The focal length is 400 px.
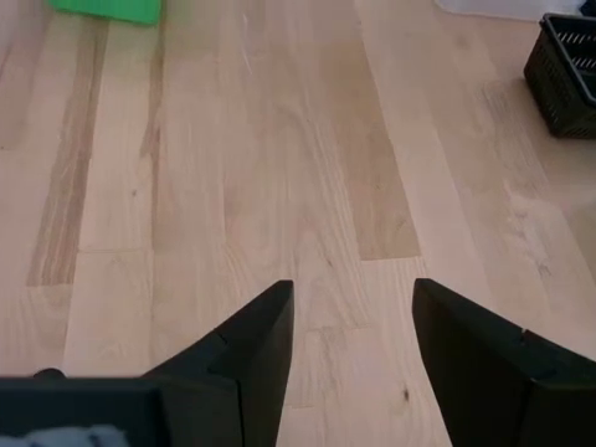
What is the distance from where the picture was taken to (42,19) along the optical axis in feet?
1.148

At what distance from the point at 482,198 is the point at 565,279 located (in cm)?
8.7

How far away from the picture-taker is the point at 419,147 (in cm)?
34.0

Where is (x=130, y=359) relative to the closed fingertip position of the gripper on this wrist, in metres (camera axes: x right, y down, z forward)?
(-0.110, 0.059, 0.125)

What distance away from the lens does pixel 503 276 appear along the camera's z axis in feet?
0.957

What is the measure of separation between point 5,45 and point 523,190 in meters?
0.440

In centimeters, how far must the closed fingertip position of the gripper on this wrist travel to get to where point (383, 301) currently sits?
17.1

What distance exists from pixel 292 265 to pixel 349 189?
3.09 inches

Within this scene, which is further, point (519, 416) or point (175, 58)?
point (175, 58)

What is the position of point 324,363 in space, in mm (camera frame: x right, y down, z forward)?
(17, 86, 246)

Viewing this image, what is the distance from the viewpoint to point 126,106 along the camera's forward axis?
318mm

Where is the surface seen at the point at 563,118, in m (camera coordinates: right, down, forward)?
(0.235, -0.093, 0.347)

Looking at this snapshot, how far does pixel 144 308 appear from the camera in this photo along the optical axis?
0.248 metres

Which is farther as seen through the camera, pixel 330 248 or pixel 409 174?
pixel 409 174

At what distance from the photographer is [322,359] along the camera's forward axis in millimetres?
247

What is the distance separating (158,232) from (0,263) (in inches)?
3.63

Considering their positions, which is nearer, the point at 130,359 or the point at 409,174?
the point at 130,359

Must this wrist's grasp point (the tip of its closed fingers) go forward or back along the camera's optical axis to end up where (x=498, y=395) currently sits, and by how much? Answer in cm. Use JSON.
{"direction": "back", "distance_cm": 4.4}

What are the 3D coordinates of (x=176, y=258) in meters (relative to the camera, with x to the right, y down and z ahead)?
(-0.078, 0.023, 0.265)

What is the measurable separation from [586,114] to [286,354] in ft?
1.182

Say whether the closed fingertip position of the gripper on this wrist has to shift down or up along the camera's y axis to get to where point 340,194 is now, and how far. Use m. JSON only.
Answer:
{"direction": "up", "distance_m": 0.042}

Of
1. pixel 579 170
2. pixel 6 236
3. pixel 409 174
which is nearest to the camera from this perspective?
pixel 6 236

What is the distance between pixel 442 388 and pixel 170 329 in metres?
0.193

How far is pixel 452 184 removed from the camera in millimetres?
326

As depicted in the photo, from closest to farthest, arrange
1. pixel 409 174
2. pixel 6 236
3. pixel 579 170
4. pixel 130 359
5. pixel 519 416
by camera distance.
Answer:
pixel 519 416
pixel 130 359
pixel 6 236
pixel 409 174
pixel 579 170

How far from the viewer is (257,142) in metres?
0.319

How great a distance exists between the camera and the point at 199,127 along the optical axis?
318 millimetres
